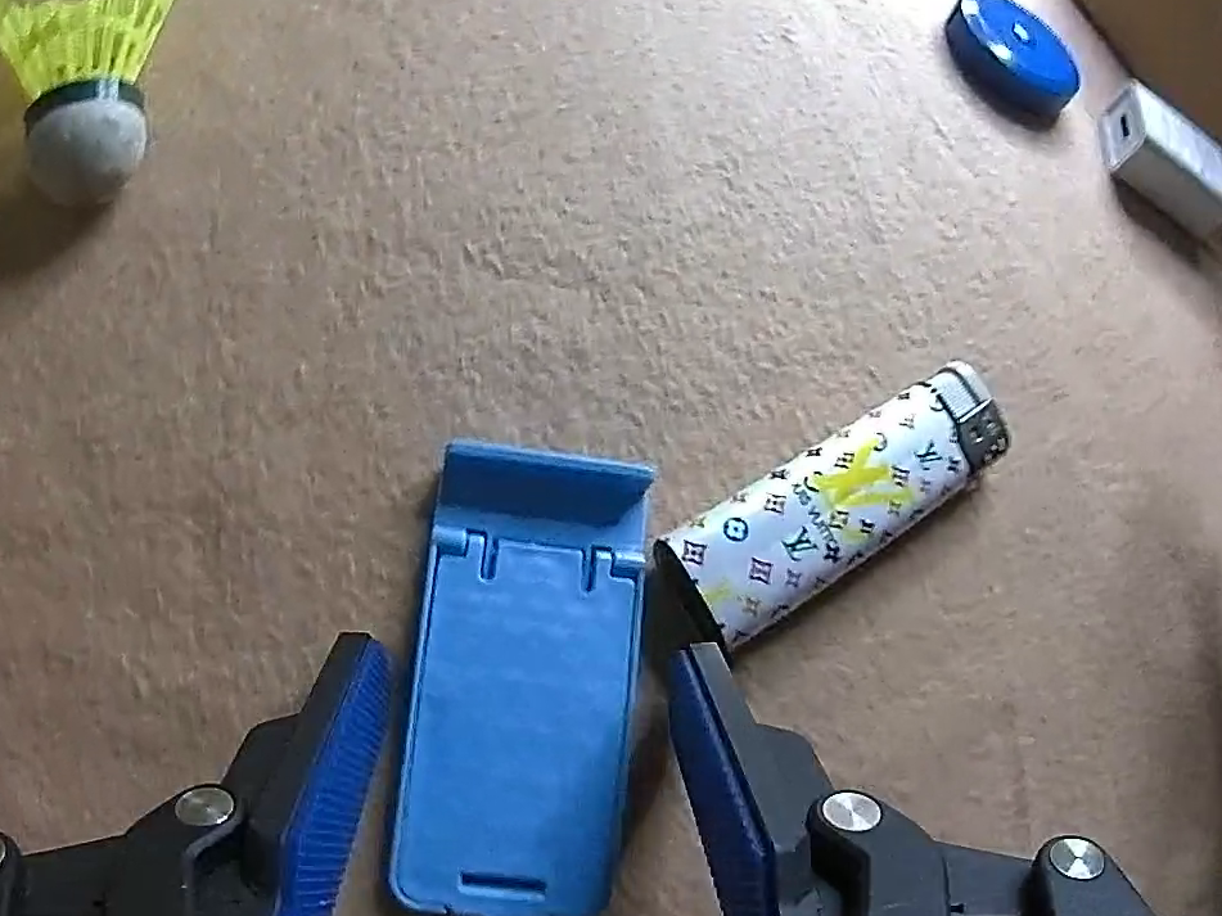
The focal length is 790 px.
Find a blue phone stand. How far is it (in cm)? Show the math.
Pixel: (519, 704)
Endpoints: (409, 673), (639, 703)
Size in pixels = √((639 - 409)² + (703 - 673)²) = 232 px
Real size ≈ 3.7 cm
Depth = focal length · real size / size in pixels = 790 · 3.7 / 232 = 12.6 cm
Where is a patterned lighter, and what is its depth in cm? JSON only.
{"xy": [834, 518], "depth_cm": 13.2}
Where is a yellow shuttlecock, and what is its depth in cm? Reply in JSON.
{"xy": [82, 10], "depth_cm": 12.7}
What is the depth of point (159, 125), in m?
0.15
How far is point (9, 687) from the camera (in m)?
0.11
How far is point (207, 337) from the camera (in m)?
0.14
